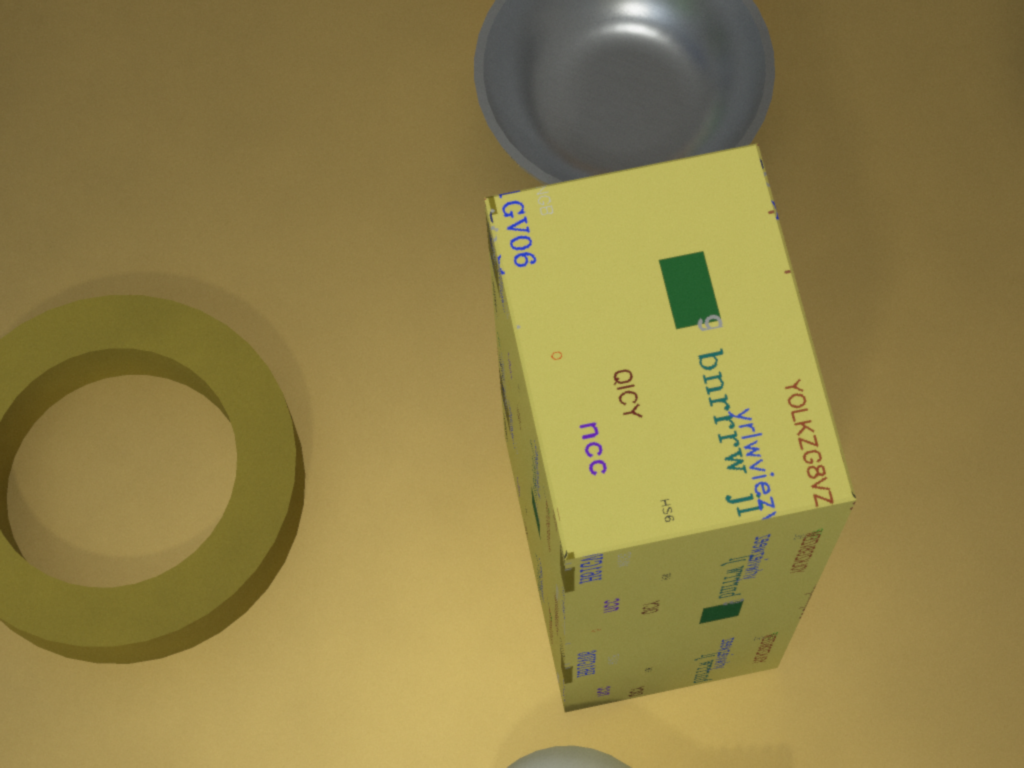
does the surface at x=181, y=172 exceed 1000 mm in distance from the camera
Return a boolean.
false

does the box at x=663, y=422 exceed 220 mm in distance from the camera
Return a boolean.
true

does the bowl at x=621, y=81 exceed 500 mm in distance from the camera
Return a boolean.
true

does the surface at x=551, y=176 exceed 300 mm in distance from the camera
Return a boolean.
true

